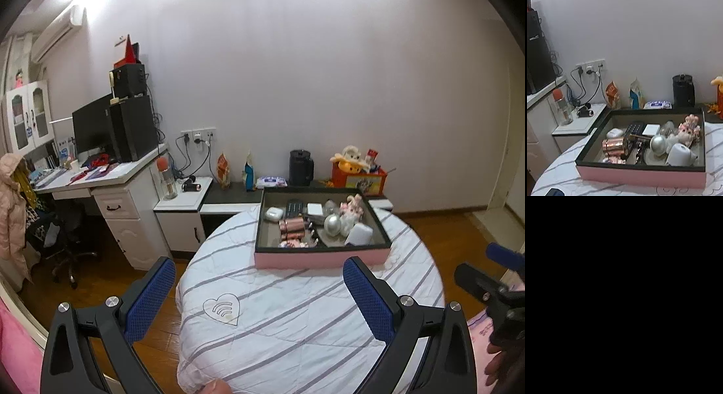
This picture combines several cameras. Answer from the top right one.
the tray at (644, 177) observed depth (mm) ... 353
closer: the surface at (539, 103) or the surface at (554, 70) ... surface at (539, 103)
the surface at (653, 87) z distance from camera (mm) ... 1364
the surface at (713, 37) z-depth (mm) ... 1111
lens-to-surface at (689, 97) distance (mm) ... 1162
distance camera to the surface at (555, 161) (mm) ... 509
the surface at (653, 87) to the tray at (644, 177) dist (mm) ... 1051
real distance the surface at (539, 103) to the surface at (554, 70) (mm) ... 397
